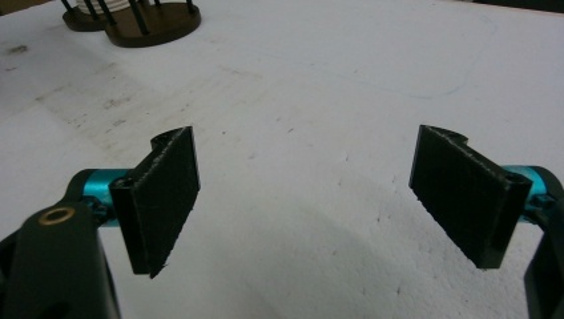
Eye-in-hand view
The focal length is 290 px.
**In this picture, how far from the camera is the spot at <210, 13>? Report lengths in centimeters.**
About 35.8 cm from the camera.

**Guess how far the spot at <272, 196> is from the lens. Report lengths in centimeters.**
About 15.3 cm.

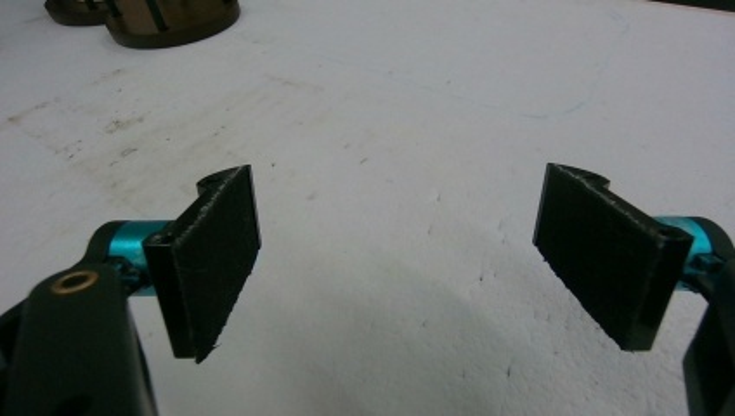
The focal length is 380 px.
**In this picture, how far from the camera is the spot at <559, 382>? Report lengths in centimeters.**
About 11.1 cm from the camera.

**Guess how far the spot at <21, 252> is from the lens. Report lengths in centimeters.**
About 15.7 cm.

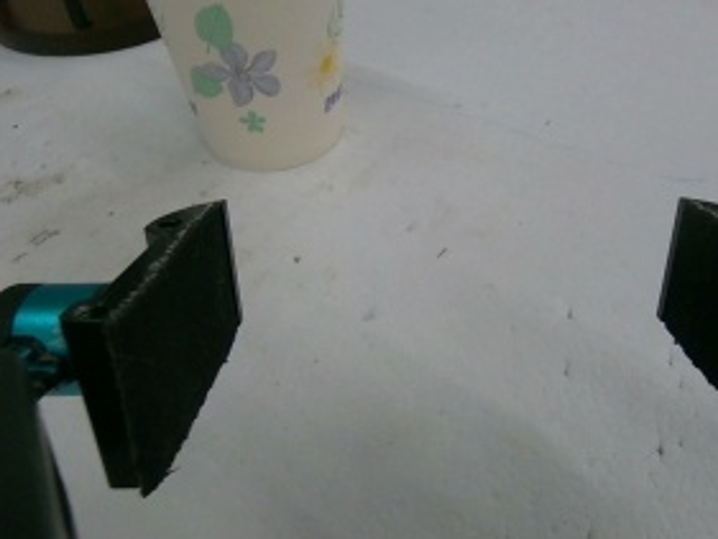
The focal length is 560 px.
**In this picture, how far from the camera is the spot at <31, 185>? Report lengths in centimeters.**
About 20.6 cm from the camera.

**Guess how far the spot at <701, 266> is from the lens. Report lengths in centimeters.**
About 9.0 cm.

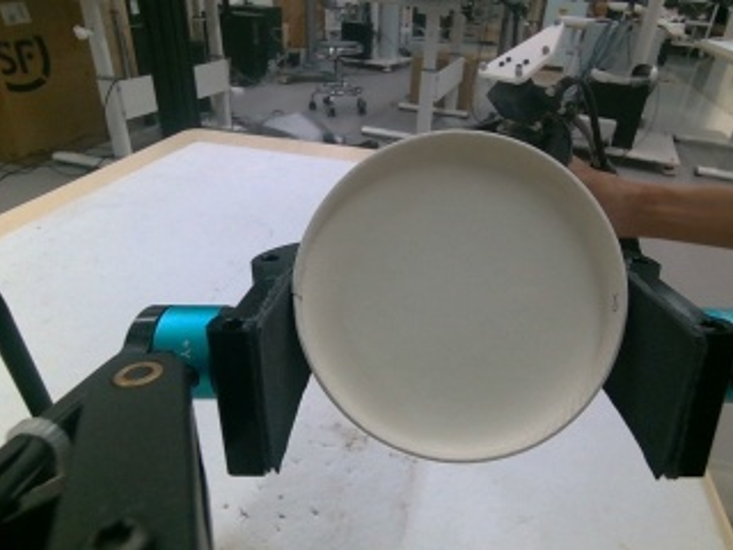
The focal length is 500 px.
**In this picture, how far from the camera is the spot at <58, 177>? Report lengths in centimeters.**
About 212.6 cm from the camera.

**Guess how far the spot at <12, 53> is from the lens. Report lengths in centimeters.**
About 205.7 cm.

